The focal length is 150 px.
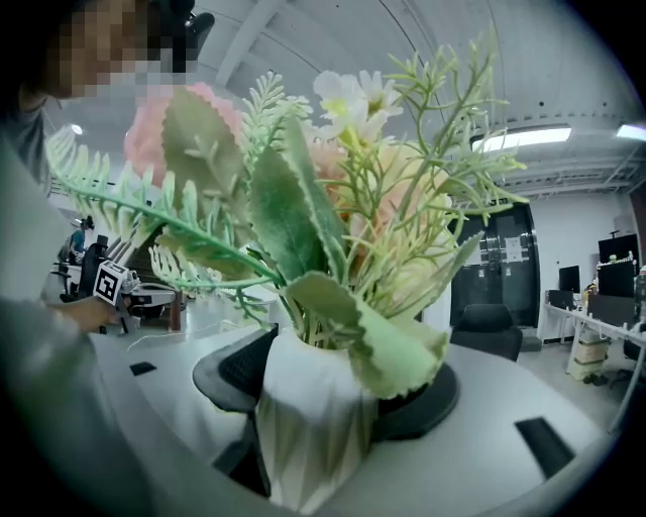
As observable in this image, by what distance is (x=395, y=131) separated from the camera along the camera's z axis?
94.8cm
